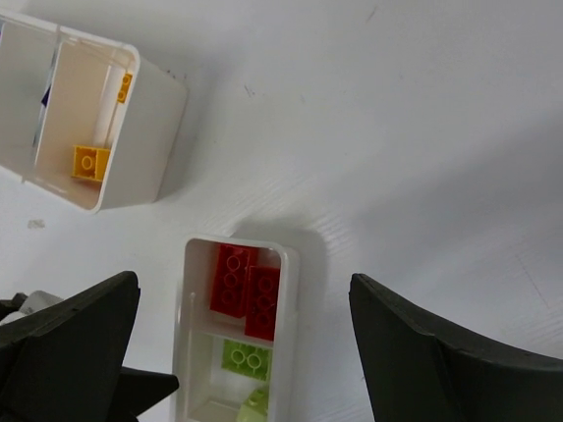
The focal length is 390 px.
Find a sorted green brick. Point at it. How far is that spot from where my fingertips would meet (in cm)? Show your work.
Where the fingertips would meet: pixel (242, 281), depth ~ 14.9 cm
Sorted green brick: pixel (245, 359), depth ~ 35.0 cm
Ahead = object depth - fingertip depth = 35.0 - 14.9 = 20.1 cm
Right of the fingertips ~ -0.5 cm
Down from the fingertips ~ 9.7 cm
Distance = sqrt(ahead**2 + right**2 + down**2) = sqrt(20.1**2 + (-0.5)**2 + 9.7**2) = 22.3 cm
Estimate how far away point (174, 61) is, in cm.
39.0
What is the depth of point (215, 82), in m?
0.374
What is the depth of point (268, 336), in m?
0.338
